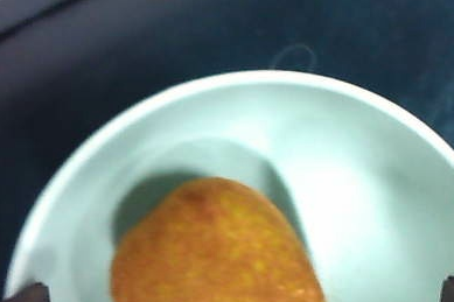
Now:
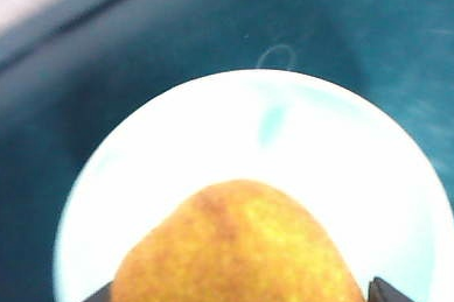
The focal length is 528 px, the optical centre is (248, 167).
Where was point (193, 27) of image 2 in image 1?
[196, 20]
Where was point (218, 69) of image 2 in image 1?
[226, 68]
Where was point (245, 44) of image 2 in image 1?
[257, 43]
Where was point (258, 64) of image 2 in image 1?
[273, 64]
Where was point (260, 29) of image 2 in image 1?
[276, 26]
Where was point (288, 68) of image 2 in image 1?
[309, 69]
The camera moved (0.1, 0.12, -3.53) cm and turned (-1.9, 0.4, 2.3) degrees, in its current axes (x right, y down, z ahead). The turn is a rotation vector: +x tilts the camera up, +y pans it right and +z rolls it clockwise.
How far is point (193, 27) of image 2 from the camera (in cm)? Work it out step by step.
Same point in image 1: (196, 20)
Lens distortion: small
With the camera's turn undone = (196, 20) rotated by (1.9, -0.4, -2.3) degrees = (185, 3)
Disparity in y = 3 − 27 = -24 px
Pixels from centre = 3 − 167 = -164 px
Depth = (focal length × move down − pixels from centre × move ahead) / disparity = (528 × 0.12 − (-164) × (-3.53)) / (-24) = (63.36 − 578.92) / (-24) = -515.56 / (-24) = 21.5 cm
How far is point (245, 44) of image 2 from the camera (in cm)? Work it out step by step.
Same point in image 1: (257, 43)
Lens distortion: small
With the camera's turn undone = (257, 43) rotated by (1.9, -0.4, -2.3) degrees = (248, 24)
Disparity in y = 24 − 44 = -20 px
Pixels from centre = 24 − 167 = -143 px
Depth = (focal length × move down − pixels from centre × move ahead) / disparity = (528 × 0.12 − (-143) × (-3.53)) / (-20) = (63.36 − 504.79) / (-20) = -441.43 / (-20) = 22.1 cm
